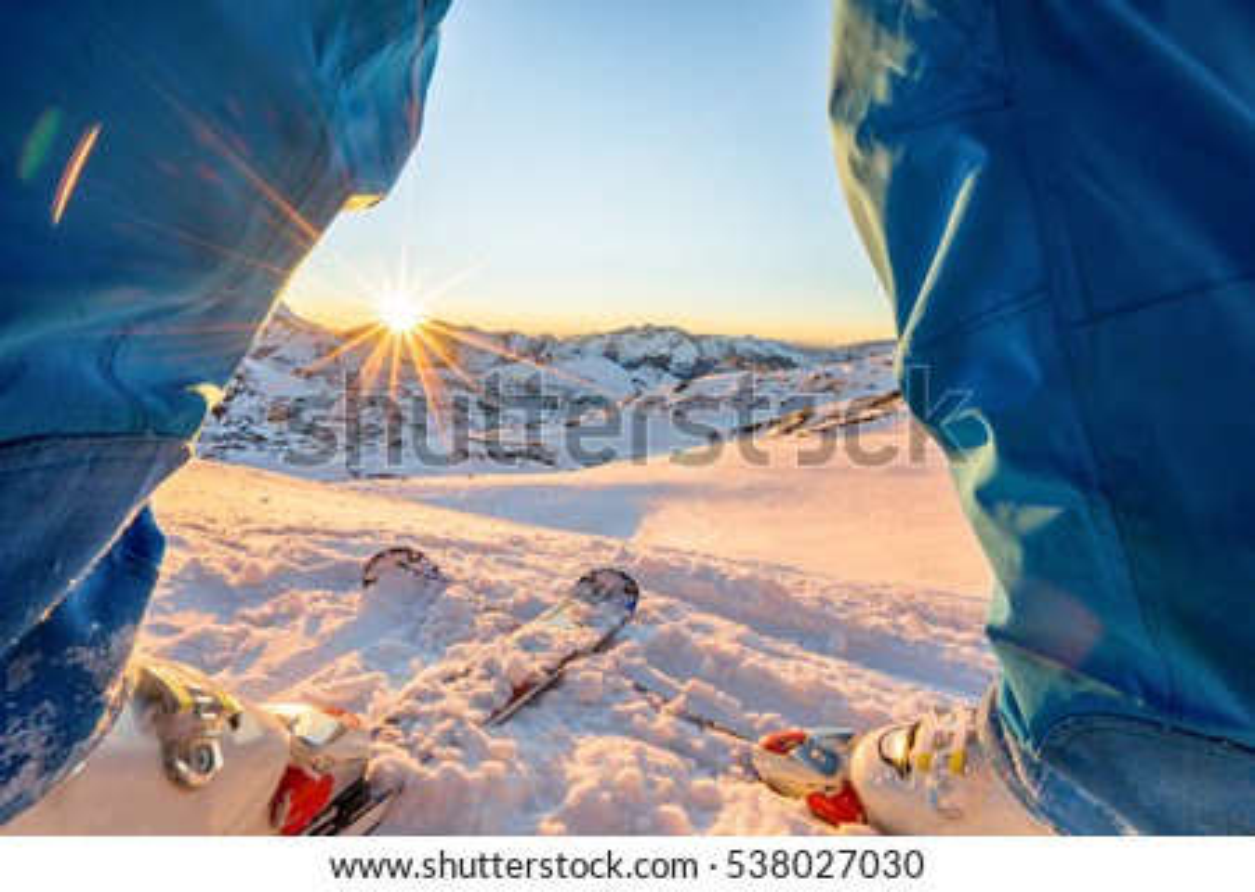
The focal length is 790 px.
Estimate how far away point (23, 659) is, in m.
0.55
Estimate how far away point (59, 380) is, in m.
0.46
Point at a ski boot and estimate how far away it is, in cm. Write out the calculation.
Position in the image: (935, 781)
Opposite edges: (854, 751), (1050, 832)
Apparent span = √((1050 - 854)² + (832 - 751)²) = 212 px
Physical span ≈ 20.0 cm
Distance from the camera = focal length · physical span / apparent span = 790 · 20.0 / 212 = 74.5 cm
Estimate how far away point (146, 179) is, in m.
0.45
